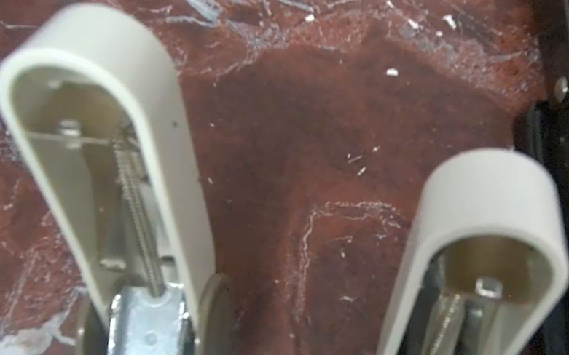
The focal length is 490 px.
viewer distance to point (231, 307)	12 centimetres.
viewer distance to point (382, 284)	13 centimetres.
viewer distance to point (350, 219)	14 centimetres.
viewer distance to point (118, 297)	11 centimetres.
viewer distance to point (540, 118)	13 centimetres.
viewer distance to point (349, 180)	14 centimetres.
